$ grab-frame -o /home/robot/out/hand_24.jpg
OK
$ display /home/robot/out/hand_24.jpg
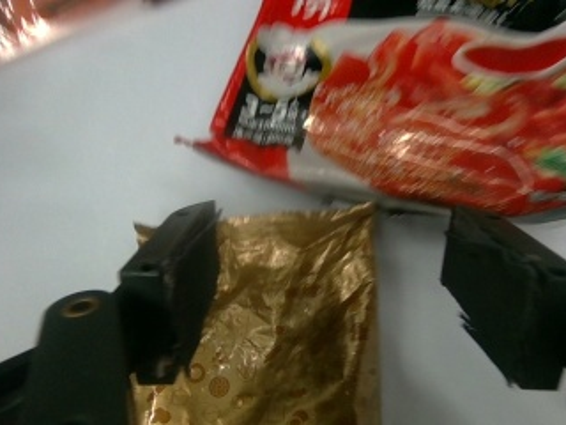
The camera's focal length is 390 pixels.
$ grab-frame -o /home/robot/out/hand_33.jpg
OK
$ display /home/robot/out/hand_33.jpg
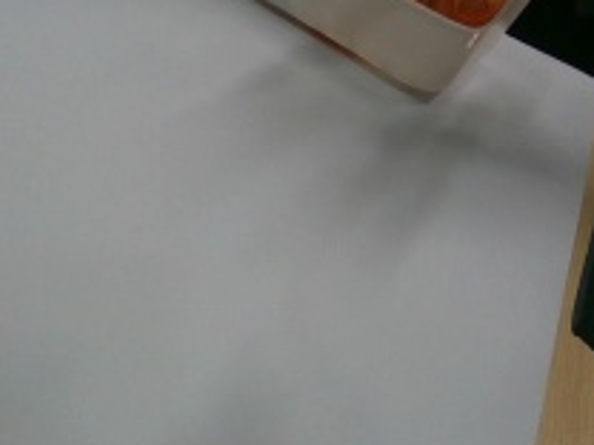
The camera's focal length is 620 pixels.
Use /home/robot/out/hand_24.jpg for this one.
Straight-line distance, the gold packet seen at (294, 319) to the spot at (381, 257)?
It's about 4.9 cm.
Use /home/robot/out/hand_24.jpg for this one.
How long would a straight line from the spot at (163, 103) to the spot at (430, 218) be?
About 14.4 cm, straight-line.
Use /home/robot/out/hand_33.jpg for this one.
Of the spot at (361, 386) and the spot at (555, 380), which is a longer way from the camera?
The spot at (555, 380).
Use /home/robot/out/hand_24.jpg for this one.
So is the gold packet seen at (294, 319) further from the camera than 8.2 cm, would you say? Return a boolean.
True
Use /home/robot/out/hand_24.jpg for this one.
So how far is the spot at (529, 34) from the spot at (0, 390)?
I get 21.4 cm.
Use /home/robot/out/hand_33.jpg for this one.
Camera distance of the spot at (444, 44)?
Approximately 36.4 cm.
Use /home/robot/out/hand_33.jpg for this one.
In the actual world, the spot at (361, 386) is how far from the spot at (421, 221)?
Close to 10.7 cm.
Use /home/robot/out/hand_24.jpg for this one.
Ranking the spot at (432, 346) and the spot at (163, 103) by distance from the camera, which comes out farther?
I think the spot at (163, 103).
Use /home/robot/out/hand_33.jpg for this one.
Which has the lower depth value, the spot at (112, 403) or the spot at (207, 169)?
It's the spot at (112, 403).
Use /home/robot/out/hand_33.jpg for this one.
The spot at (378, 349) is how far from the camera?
23.2 cm from the camera.
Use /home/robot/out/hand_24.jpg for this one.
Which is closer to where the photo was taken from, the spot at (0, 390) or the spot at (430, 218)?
It looks like the spot at (0, 390) is nearer.
